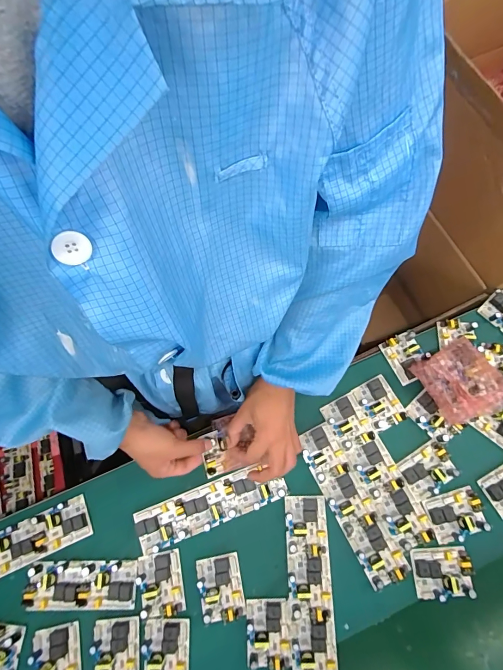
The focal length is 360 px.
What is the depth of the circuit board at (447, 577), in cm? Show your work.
Endpoints: (412, 571), (473, 571)
Physical size: about 8.7 cm
Size in pixels = 473 - 412 = 61 px
Depth = focal length * physical size / size in pixels = 360 * 8.7 / 61 = 51.3 cm
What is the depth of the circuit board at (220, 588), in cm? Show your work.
Endpoints: (214, 556), (226, 623)
Physical size: about 9.8 cm
Size in pixels = sqrt((226 - 214)^2 + (623 - 556)^2) = 68 px
Depth = focal length * physical size / size in pixels = 360 * 9.8 / 68 = 51.9 cm
